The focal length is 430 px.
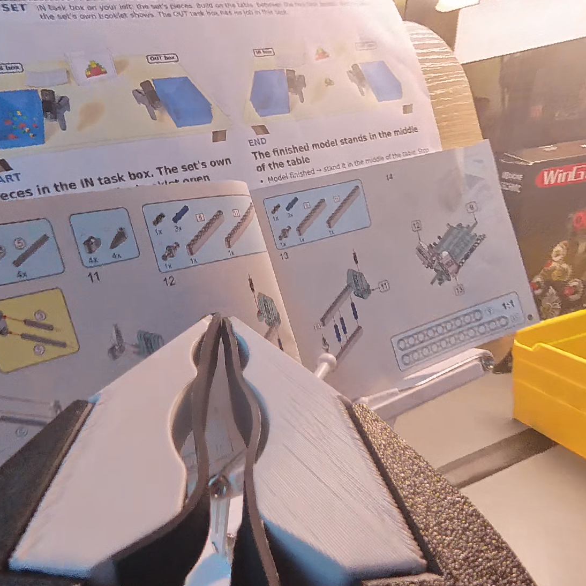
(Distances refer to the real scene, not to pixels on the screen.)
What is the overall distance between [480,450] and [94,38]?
461 millimetres

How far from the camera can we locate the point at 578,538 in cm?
34.2

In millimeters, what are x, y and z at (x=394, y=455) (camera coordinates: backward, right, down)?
(-83, 19, 32)

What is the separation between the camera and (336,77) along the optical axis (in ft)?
0.941

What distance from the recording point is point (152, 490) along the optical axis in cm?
6.8

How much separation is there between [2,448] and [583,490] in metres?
0.452

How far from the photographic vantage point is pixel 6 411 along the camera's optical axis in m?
0.128

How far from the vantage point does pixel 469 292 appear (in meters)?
0.304

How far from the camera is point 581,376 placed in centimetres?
41.2

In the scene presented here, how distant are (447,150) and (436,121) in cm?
2.5

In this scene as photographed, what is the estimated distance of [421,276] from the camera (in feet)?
0.948

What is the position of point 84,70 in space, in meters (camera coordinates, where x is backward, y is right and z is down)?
(-0.211, -0.100, -0.100)

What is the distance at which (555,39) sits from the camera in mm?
536

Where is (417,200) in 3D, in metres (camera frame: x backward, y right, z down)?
(-0.296, 0.072, -0.051)

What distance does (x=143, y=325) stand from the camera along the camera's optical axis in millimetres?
164
